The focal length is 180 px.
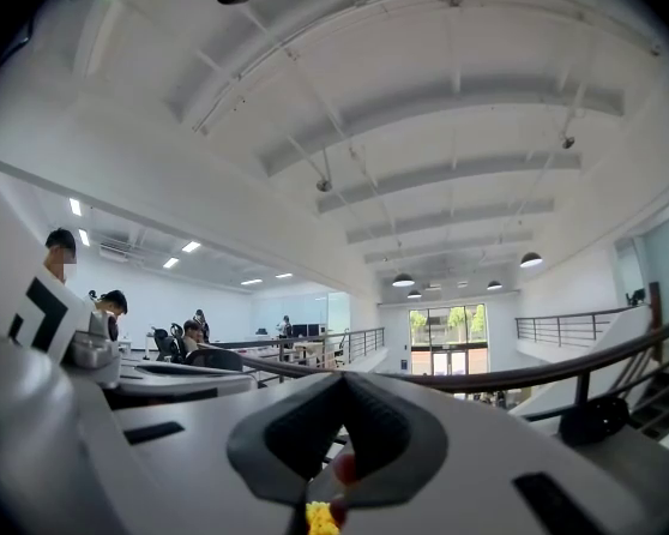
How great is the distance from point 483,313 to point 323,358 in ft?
19.226

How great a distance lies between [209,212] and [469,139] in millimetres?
3862

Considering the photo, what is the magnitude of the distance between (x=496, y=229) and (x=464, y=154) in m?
3.072

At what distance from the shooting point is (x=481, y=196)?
10.673 ft

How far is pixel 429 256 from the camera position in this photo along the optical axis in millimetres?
5771

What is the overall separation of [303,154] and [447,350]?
283.08 inches

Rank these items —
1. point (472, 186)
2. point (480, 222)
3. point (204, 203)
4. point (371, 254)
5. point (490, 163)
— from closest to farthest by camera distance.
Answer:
point (204, 203) < point (490, 163) < point (472, 186) < point (480, 222) < point (371, 254)

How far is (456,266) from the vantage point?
5.729 meters

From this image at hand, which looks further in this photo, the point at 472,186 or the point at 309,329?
the point at 309,329

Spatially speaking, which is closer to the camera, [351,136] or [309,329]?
[351,136]

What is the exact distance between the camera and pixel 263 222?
8.748 ft

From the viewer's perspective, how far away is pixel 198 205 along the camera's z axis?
5.835 ft

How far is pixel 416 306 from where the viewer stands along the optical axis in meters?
6.140

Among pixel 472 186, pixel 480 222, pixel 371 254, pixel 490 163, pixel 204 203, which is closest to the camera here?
pixel 204 203

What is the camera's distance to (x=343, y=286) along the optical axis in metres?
4.776

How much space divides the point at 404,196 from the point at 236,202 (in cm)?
313.1

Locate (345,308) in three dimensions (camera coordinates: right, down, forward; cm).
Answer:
(35.4, 130.1, 555.4)

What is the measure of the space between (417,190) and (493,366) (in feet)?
22.120

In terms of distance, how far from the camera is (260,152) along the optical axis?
241.7 cm

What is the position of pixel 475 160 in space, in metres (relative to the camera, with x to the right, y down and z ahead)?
(2.497, -1.988, 2.495)

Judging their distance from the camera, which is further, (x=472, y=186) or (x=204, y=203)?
(x=472, y=186)

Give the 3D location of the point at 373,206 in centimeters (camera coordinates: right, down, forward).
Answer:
(86.1, -136.5, 390.7)

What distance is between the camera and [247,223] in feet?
7.876
